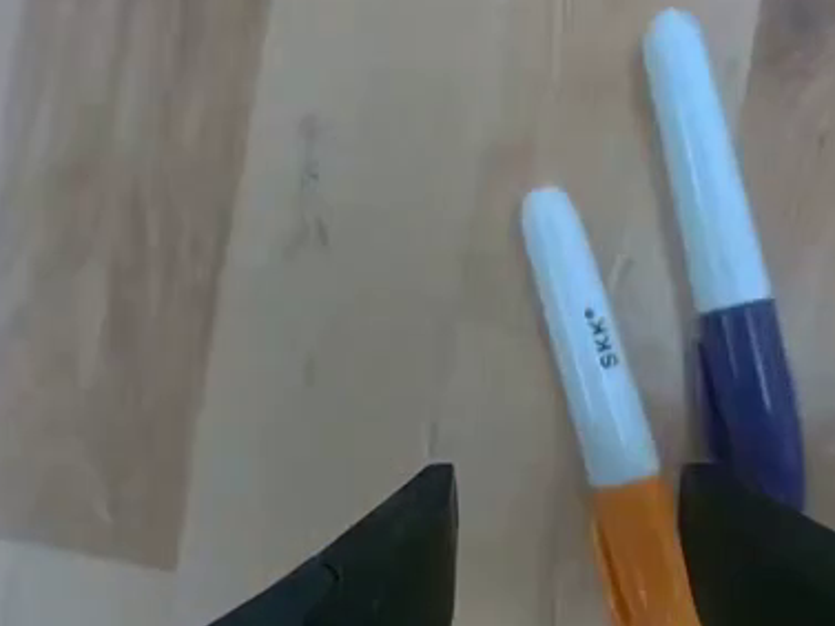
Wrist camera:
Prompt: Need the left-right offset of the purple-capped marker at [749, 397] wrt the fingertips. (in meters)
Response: Maybe 0.030 meters right.

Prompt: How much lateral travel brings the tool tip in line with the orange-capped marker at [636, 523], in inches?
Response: Maybe 0.5 inches right.

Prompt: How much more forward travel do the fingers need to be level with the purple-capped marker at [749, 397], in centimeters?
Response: 1.1 centimeters in the pointing direction.

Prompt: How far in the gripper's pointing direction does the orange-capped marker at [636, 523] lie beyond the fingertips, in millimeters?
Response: 5 millimeters along the approach axis.

